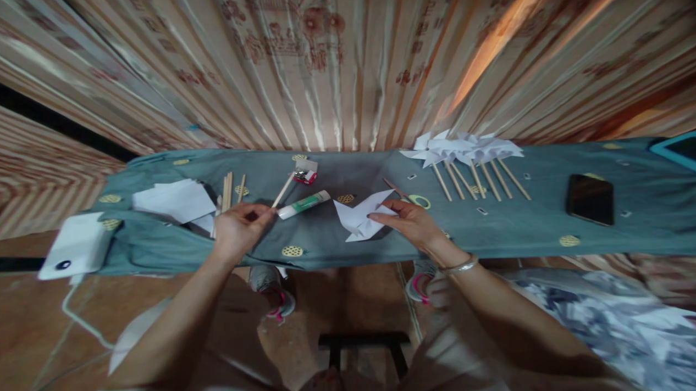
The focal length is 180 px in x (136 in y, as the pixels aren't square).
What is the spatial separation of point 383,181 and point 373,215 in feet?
0.578

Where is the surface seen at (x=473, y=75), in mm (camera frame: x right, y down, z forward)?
(364, -459, 538)

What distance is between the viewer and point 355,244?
0.345 meters

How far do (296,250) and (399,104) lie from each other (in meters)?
0.624

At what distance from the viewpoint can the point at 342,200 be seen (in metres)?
0.394

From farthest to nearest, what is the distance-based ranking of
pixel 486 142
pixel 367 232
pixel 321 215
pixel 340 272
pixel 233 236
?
pixel 340 272 → pixel 486 142 → pixel 321 215 → pixel 367 232 → pixel 233 236

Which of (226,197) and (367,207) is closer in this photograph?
(367,207)

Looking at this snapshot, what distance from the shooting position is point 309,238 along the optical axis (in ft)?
1.134

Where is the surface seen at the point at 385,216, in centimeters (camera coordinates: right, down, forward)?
(5.9, 4.4, 27.2)

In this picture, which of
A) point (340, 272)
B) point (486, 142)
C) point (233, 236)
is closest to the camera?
point (233, 236)

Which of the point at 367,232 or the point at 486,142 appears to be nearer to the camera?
the point at 367,232

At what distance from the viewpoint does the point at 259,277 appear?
0.641m

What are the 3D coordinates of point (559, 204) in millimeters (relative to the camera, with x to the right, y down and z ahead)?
(475, 28, 409)

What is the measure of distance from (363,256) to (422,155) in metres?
0.353

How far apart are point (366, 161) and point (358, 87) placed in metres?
0.276

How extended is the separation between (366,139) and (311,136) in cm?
20.3

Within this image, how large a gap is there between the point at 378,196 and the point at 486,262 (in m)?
0.892

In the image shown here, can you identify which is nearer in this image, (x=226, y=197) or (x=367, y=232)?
(x=367, y=232)

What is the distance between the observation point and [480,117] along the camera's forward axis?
670 mm

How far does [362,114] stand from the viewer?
573mm

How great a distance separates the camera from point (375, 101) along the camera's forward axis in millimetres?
544

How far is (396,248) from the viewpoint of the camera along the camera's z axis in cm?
34.1

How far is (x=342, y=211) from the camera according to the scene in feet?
0.920
